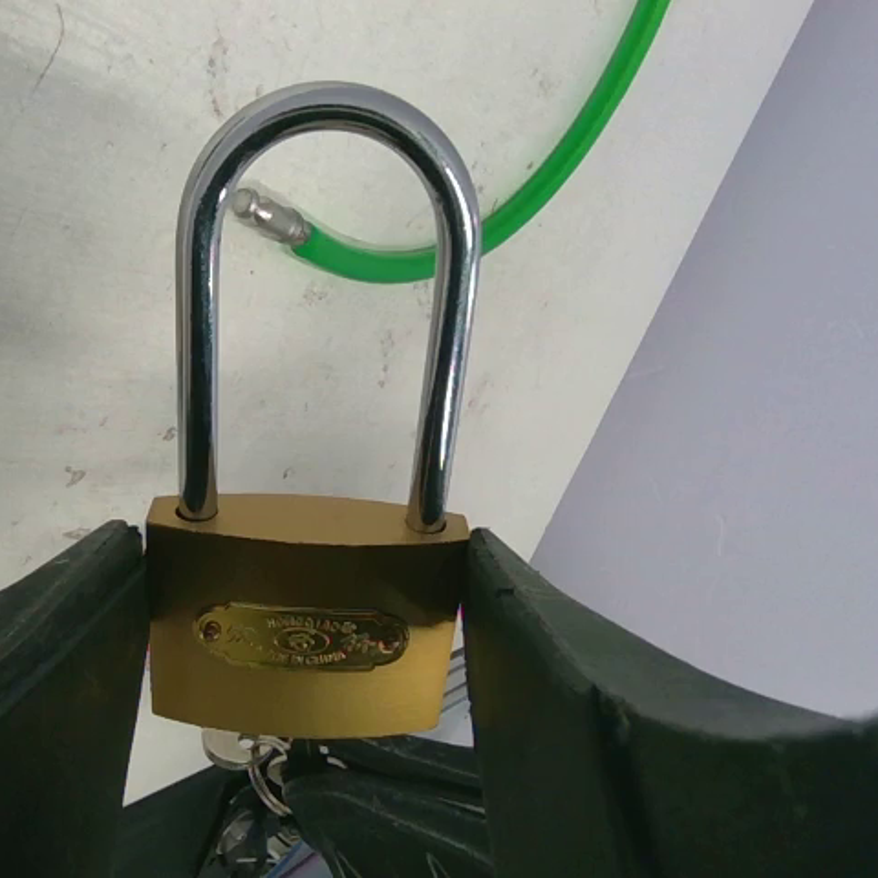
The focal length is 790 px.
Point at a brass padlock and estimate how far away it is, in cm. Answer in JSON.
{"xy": [302, 584], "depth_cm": 13.3}
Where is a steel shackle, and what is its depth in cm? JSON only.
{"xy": [324, 105], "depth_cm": 12.2}
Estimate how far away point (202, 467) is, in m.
0.135
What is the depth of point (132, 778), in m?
0.364
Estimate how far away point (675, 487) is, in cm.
67.8
